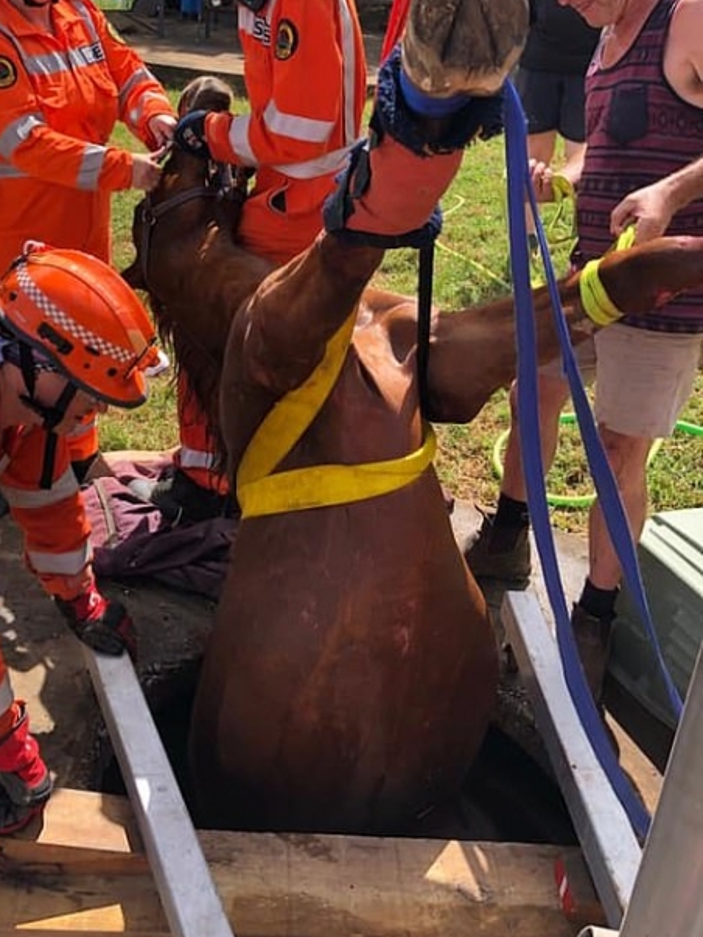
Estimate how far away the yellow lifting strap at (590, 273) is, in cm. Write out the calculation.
Edge pixels: (622, 232), (606, 327)
True size: about 17.9 cm
Size in pixels = sqrt((622 - 606)^2 + (327 - 232)^2) = 96 px
Focal length: about 1060 px
Distance from the camera = focal length * true size / size in pixels = 1060 * 17.9 / 96 = 197.6 cm
